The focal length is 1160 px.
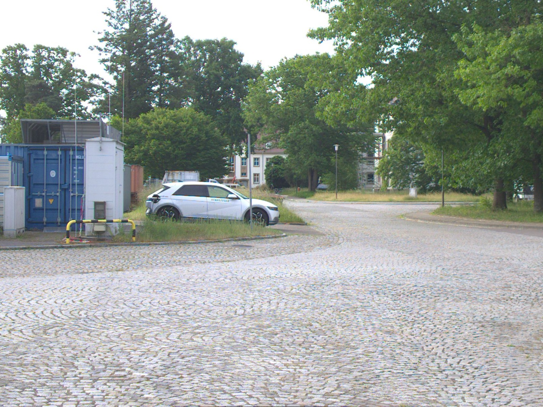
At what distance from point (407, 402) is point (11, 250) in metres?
20.2

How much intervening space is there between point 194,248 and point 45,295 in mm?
13958

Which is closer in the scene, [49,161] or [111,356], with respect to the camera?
[111,356]

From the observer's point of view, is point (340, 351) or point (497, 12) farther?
point (497, 12)

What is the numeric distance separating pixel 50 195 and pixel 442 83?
68.9 ft

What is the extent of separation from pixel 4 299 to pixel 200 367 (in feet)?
18.9

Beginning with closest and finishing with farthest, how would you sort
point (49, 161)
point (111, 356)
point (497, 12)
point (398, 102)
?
point (111, 356) → point (49, 161) → point (497, 12) → point (398, 102)

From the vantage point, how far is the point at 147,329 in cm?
1267

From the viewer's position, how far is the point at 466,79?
47.2m

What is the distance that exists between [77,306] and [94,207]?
67.3 ft

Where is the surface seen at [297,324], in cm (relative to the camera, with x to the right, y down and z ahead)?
(30, 138, 1334)

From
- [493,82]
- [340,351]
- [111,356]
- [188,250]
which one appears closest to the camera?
[111,356]

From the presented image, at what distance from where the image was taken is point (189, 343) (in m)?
11.6

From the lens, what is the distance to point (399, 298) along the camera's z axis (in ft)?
55.6

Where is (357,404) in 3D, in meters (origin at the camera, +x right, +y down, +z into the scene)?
(0.65, 1.50, 8.72)

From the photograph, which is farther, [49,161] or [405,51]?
[405,51]

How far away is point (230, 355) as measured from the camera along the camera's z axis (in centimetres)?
1088

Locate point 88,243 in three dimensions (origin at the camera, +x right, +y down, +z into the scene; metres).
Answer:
(-4.62, 1.01, 29.39)

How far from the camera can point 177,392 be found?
29.2 ft

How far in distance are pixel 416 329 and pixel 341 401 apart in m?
4.82

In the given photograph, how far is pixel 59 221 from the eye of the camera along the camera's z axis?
114 feet

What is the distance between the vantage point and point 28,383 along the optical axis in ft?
29.5

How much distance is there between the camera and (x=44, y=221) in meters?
34.8
